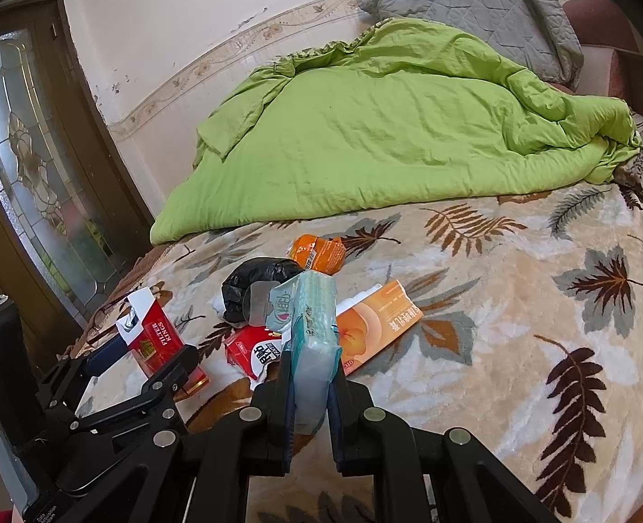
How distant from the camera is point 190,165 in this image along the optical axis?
3.419ft

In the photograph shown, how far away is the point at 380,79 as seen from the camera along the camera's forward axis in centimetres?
58.4

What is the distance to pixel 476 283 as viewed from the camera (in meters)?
0.262

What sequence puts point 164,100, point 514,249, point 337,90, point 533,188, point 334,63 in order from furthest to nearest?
1. point 164,100
2. point 334,63
3. point 337,90
4. point 533,188
5. point 514,249

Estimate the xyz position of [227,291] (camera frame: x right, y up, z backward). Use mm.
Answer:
(-95, -30, -270)

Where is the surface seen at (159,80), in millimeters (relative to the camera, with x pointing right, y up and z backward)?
(-639, 762, -822)

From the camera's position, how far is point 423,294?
0.935 feet

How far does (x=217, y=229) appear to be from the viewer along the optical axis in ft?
2.128

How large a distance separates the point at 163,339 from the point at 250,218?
0.444 meters

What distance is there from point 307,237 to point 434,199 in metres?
0.252

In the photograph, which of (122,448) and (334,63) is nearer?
(122,448)

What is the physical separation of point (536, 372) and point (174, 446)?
23.8 cm

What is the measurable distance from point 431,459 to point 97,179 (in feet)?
4.276

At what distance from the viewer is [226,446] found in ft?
0.188

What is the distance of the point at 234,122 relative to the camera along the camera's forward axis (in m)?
0.625

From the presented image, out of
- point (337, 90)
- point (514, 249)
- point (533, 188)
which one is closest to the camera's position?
point (514, 249)

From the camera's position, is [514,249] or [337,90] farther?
[337,90]

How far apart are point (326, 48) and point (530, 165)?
60.8cm

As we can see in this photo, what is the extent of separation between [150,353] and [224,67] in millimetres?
1006

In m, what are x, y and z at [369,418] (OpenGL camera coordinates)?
(0.015, -0.046, -0.072)

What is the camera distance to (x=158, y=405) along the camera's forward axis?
0.121 meters

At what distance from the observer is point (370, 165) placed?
52.4cm

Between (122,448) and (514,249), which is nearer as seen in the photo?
(122,448)
